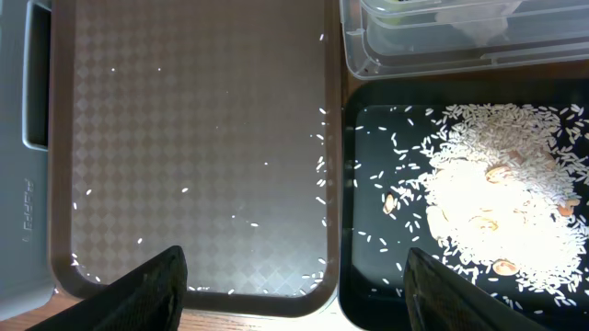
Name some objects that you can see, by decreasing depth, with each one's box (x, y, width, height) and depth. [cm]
- brown baking tray: [48, 0, 293, 317]; 28.7 cm
- black tray: [340, 81, 249, 249]; 25.5 cm
- clear plastic container: [341, 0, 248, 79]; 25.5 cm
- brown nut: [383, 192, 13, 22]; 25.3 cm
- brown nut: [470, 216, 28, 16]; 23.8 cm
- brown nut: [492, 260, 27, 16]; 23.5 cm
- brown nut: [485, 166, 26, 18]; 23.5 cm
- brown nut: [508, 151, 17, 15]; 23.3 cm
- brown nut: [542, 151, 15, 19]; 22.9 cm
- brown nut: [558, 199, 22, 18]; 22.7 cm

